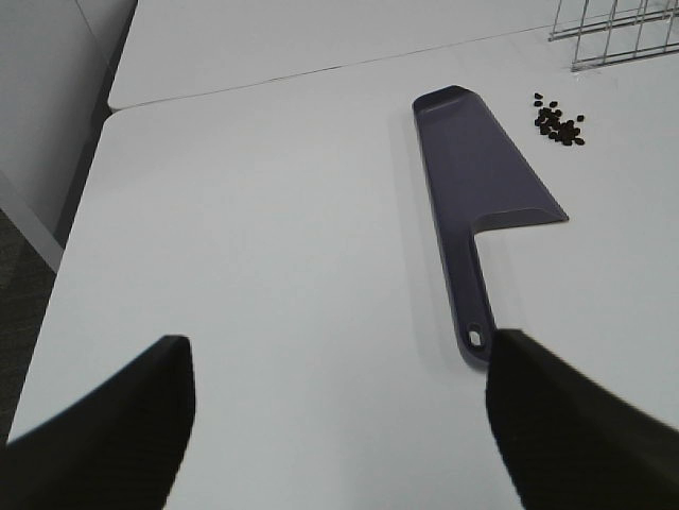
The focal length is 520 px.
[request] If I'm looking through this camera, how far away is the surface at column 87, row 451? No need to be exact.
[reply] 7 centimetres from the camera.
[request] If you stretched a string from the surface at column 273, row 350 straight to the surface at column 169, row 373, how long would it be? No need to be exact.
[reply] I'd say 32 centimetres.
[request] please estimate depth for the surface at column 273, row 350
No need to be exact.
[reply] The depth is 41 centimetres.
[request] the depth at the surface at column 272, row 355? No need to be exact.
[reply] Around 41 centimetres.
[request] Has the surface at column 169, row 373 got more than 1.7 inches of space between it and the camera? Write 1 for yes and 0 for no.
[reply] 1
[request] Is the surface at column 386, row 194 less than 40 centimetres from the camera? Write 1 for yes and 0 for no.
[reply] 0
